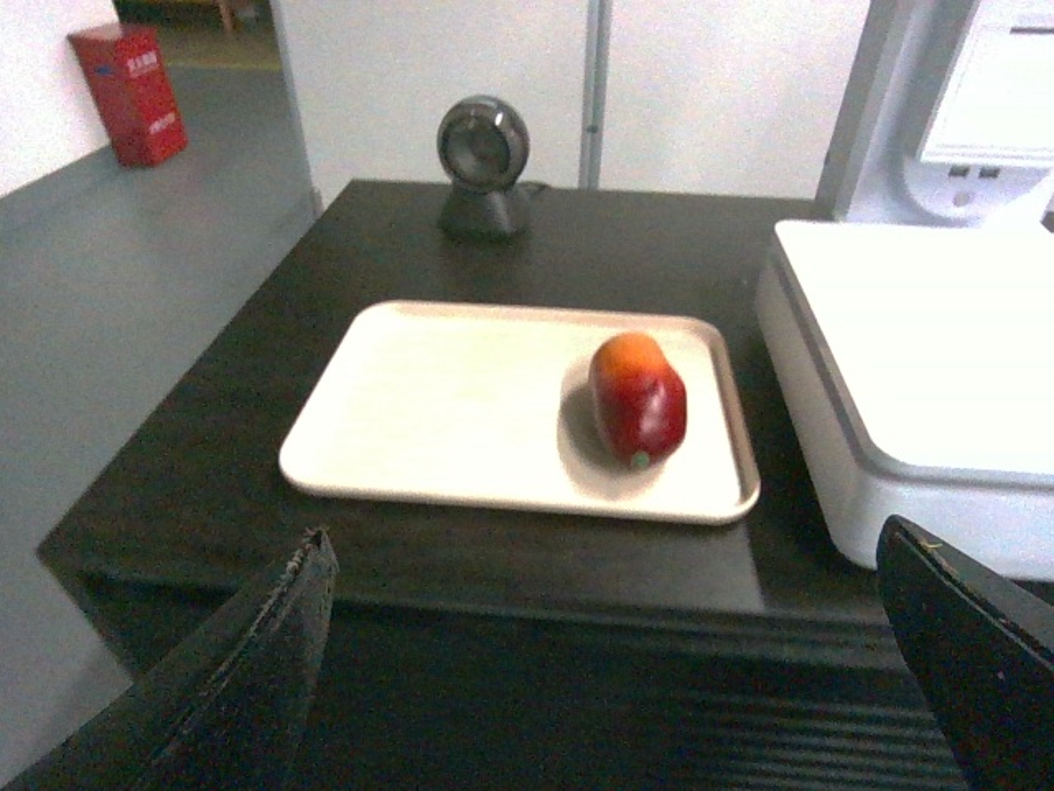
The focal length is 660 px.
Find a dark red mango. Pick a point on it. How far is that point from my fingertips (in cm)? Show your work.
Where the fingertips would meet: pixel (600, 558), depth ≈ 10.0 cm
Dark red mango: pixel (636, 397), depth ≈ 40.2 cm
Ahead = object depth - fingertip depth = 40.2 - 10.0 = 30.2 cm
Right of the fingertips ≈ 4.8 cm
Down from the fingertips ≈ -2.9 cm
Straight-line distance = √(ahead² + right² + down²) = √(30.2² + 4.8² + (-2.9)²) = 30.7 cm
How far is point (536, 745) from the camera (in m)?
0.42
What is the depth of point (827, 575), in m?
0.36
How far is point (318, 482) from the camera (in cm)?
40.6
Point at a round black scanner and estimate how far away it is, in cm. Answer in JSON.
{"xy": [483, 163], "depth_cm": 66.3}
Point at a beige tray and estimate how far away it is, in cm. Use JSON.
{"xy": [443, 404], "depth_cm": 47.6}
